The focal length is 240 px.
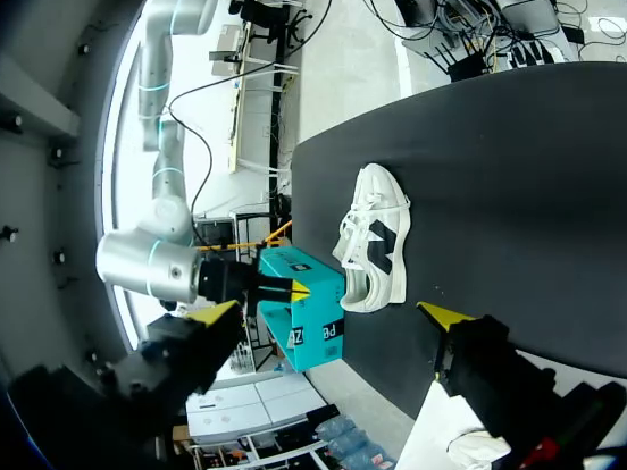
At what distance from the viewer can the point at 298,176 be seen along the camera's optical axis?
87.5 centimetres

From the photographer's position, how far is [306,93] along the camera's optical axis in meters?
2.440

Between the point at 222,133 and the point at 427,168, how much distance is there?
10.532 ft

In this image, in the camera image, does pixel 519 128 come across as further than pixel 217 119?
No

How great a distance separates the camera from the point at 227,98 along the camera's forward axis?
2.843 meters

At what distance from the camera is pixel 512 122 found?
21.1 cm

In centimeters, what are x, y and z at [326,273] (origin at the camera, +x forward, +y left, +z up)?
(66.2, -3.6, -10.6)

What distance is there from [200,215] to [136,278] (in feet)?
9.781

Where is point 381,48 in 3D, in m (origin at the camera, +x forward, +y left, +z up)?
(1.311, -0.483, 1.369)

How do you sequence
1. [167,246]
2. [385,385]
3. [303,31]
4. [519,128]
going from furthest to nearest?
1. [303,31]
2. [385,385]
3. [167,246]
4. [519,128]

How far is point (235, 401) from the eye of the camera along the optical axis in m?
2.570

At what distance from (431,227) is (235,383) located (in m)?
3.630

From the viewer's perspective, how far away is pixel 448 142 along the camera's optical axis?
320 mm

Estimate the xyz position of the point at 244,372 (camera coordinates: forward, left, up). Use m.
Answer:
(3.078, 1.051, -2.088)

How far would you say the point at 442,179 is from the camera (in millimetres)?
343

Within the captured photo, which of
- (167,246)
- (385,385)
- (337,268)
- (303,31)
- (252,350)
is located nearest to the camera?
(167,246)

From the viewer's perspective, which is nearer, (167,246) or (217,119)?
(167,246)

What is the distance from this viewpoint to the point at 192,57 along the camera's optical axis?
2.472 metres

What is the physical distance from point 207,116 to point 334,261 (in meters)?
3.104

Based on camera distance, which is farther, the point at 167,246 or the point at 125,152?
the point at 125,152

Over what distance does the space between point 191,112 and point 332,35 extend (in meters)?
2.090

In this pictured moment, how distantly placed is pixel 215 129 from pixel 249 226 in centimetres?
146.2

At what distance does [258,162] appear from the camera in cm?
327.1
